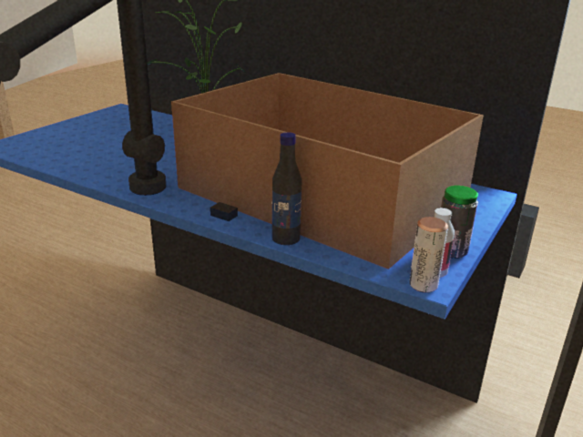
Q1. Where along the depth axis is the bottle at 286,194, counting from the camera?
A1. 1.13 meters

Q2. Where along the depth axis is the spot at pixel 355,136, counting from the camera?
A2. 1.52 meters

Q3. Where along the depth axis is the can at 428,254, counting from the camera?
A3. 1.00 meters

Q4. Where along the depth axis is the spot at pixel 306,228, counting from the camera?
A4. 1.21 meters

